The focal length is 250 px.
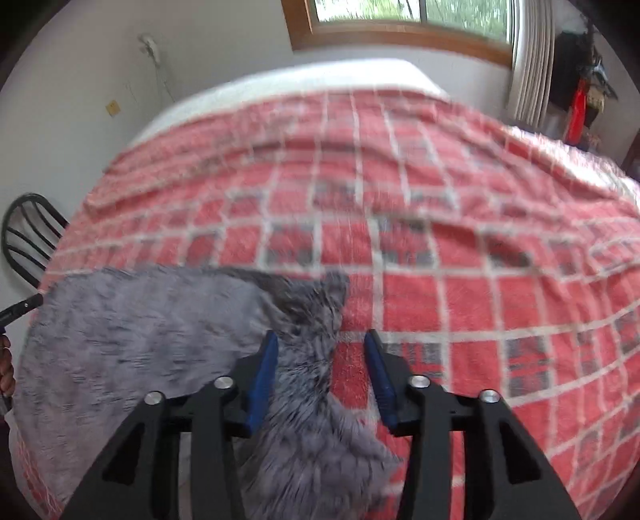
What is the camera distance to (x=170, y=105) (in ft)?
3.732

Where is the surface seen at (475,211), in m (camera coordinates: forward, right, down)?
(0.189, 0.143, -0.057)

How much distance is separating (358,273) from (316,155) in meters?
0.162

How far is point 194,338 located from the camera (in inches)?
6.10

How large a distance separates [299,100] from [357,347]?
450mm

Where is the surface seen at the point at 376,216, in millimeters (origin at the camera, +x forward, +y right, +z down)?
(202, 47, -48)

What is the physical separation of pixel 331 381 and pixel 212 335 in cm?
8.6

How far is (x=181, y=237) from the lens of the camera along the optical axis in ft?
0.766

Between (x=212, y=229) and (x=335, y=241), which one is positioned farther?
(x=212, y=229)

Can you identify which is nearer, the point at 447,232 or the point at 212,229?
the point at 447,232

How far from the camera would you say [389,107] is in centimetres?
31.9

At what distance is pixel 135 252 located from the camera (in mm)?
241

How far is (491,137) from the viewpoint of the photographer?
0.259 metres

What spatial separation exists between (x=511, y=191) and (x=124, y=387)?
0.422 metres

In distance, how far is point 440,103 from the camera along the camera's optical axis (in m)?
0.317

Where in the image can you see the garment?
[132, 343]

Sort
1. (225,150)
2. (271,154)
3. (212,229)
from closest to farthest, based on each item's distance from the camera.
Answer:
1. (212,229)
2. (271,154)
3. (225,150)

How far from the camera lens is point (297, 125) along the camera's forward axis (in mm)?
316

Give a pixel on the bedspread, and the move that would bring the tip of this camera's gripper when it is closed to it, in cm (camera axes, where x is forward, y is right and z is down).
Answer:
[459, 260], offset (4.0, 10.7, -4.6)
